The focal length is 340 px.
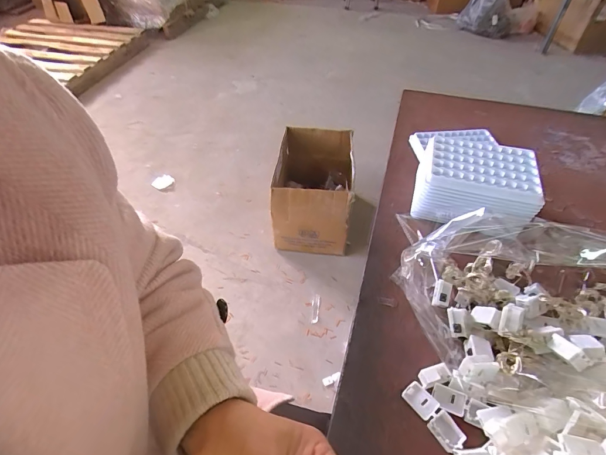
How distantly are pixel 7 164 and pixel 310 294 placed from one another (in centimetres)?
104.5

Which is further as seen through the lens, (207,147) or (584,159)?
(207,147)

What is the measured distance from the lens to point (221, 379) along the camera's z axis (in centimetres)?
26.7

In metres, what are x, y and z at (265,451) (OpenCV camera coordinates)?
(-0.024, 0.144, 0.219)

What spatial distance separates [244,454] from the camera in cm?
21.8

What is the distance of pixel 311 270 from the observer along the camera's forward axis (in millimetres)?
1264

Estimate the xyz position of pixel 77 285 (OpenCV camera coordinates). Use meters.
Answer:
(-0.135, 0.035, 0.204)

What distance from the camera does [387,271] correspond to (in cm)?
39.7

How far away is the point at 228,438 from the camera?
9.03 inches

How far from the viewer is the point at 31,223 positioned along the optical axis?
7.70 inches

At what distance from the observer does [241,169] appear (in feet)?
5.537

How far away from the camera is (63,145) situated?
8.18 inches

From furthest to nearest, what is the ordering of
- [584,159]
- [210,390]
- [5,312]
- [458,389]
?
[584,159]
[458,389]
[210,390]
[5,312]

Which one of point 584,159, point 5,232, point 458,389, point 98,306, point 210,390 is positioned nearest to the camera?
point 5,232

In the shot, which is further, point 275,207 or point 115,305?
point 275,207

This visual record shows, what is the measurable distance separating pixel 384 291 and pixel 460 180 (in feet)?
0.524

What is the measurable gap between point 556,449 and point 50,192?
381 millimetres

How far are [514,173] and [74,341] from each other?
17.98 inches

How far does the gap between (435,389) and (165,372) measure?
9.30 inches

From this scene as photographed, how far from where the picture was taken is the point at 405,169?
1.720 feet

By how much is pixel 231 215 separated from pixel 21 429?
4.214ft

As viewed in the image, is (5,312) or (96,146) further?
(96,146)

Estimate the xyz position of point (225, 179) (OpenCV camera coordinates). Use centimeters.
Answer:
(-35.9, -22.1, 157.2)
